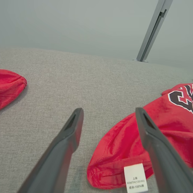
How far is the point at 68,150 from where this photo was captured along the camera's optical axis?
0.075 metres

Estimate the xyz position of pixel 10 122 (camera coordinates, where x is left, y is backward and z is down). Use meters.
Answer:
(0.134, -0.218, 0.041)

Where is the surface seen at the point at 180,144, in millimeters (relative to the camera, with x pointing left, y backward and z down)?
(-133, -190, 76)

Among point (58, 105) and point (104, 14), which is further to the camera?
point (104, 14)

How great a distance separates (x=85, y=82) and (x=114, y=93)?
70 millimetres

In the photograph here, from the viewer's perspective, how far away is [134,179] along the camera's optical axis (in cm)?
15.1

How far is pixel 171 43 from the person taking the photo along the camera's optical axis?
69.9cm

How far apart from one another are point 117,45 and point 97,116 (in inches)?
21.96

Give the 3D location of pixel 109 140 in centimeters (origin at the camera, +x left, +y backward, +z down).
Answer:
(-1.9, -19.4, 6.6)

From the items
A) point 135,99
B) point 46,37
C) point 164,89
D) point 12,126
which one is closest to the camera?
point 12,126

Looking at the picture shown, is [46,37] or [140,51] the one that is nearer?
[46,37]

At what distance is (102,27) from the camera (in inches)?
24.89

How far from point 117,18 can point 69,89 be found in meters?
0.497

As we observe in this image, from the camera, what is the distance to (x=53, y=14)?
589 mm

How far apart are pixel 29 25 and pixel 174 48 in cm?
75.1

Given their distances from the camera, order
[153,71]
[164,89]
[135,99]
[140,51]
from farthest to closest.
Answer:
[140,51], [153,71], [164,89], [135,99]

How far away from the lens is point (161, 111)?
0.707 ft

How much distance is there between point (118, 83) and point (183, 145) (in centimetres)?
19.4

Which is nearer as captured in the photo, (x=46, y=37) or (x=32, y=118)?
(x=32, y=118)

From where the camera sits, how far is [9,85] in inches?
8.89

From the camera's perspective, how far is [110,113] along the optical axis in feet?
0.822

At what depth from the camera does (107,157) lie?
171 mm

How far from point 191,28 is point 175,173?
852mm
